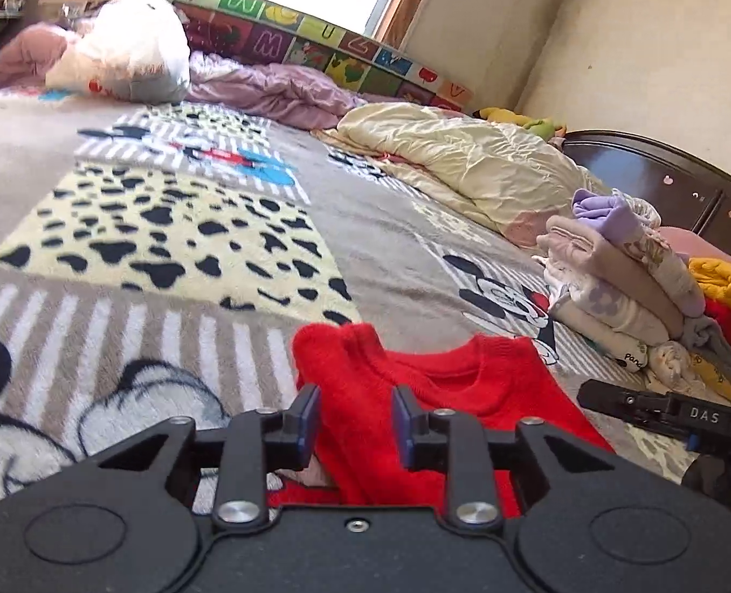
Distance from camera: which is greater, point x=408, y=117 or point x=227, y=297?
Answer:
point x=408, y=117
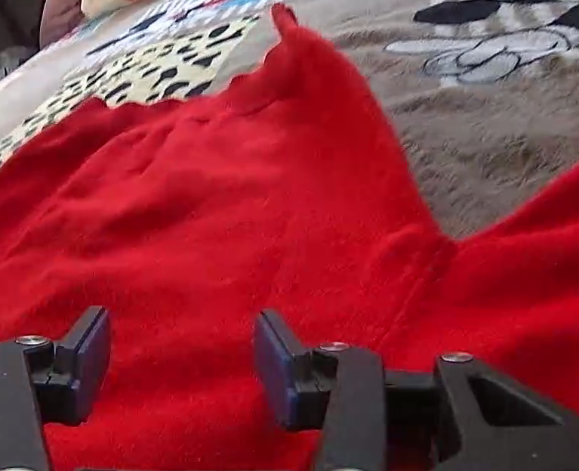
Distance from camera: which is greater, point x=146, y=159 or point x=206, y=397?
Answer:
point x=146, y=159
